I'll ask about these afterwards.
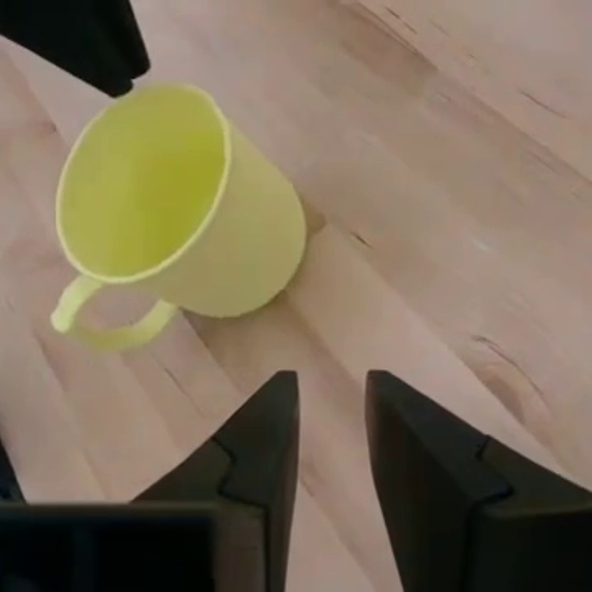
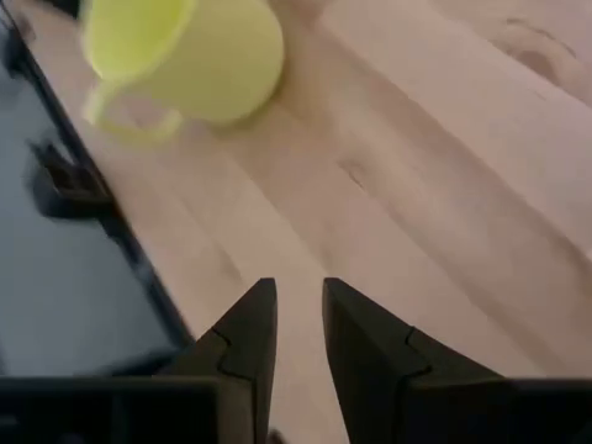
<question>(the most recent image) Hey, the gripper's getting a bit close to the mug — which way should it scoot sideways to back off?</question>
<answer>right</answer>
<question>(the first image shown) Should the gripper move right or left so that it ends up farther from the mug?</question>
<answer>right</answer>
